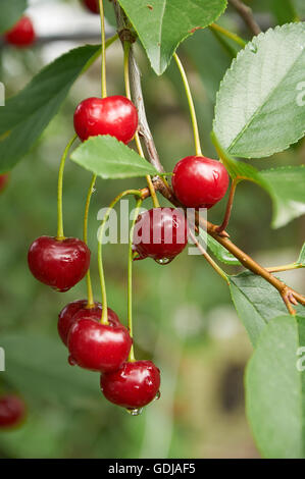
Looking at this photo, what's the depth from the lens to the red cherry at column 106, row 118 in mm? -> around 280 millimetres
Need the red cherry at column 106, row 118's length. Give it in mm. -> around 21 millimetres
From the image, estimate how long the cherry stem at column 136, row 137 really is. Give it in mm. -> around 58 millimetres
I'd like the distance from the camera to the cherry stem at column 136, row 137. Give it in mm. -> around 300 millimetres
